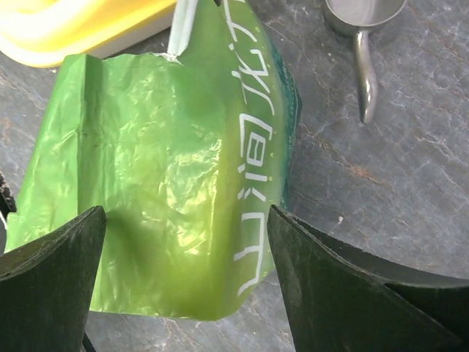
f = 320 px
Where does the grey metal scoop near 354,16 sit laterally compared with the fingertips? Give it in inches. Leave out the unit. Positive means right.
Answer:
7.3
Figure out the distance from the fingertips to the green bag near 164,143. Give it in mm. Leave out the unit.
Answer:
35
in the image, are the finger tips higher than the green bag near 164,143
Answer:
no
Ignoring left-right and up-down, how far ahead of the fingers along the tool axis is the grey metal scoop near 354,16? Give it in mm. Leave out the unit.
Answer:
275
